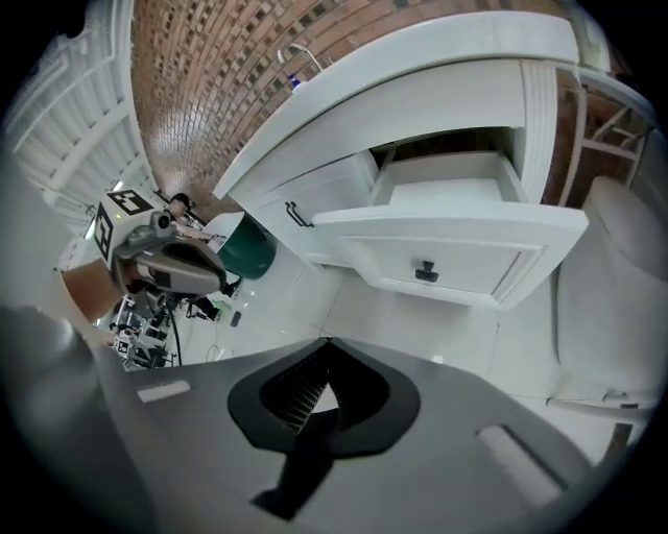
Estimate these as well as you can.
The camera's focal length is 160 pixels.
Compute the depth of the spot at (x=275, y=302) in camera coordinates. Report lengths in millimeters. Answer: 1162 millimeters
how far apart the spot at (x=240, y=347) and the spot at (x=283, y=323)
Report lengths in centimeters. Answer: 52.3 centimeters
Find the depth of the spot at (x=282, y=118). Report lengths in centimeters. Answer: 22.6 centimeters
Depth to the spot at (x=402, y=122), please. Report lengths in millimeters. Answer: 192 millimeters
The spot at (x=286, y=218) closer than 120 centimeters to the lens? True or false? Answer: true
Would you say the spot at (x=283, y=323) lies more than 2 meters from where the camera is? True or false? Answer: false
